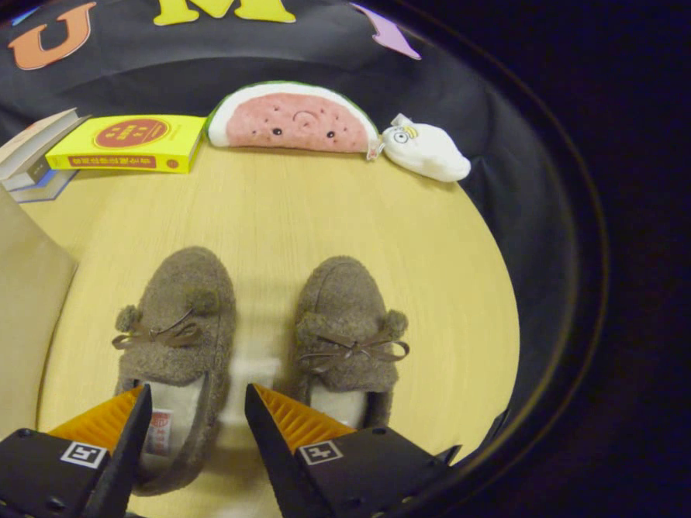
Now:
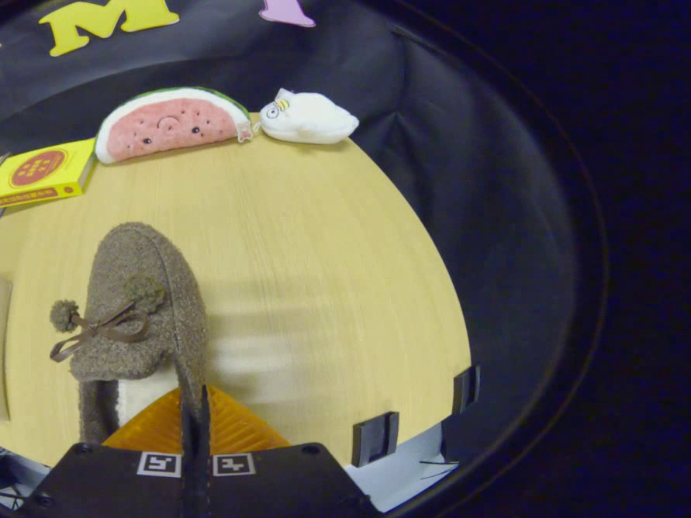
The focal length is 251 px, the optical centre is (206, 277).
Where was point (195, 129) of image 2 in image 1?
[331, 133]
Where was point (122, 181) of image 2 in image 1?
[236, 169]
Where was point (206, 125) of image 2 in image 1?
[342, 132]
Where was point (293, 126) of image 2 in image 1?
[422, 156]
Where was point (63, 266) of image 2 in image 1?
[164, 256]
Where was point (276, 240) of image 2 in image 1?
[413, 273]
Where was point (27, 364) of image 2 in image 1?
[83, 379]
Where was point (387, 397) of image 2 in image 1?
[456, 437]
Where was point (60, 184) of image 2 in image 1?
[162, 155]
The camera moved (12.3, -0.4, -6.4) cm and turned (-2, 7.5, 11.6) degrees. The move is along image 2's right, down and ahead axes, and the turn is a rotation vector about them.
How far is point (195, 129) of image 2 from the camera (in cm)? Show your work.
Same point in image 1: (331, 133)
Lens distortion: too large to triangulate
Estimated depth ≈ 38.0 cm
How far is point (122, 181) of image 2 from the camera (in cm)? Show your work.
Same point in image 1: (236, 169)
Lens distortion: too large to triangulate
Estimated depth ≈ 41.5 cm
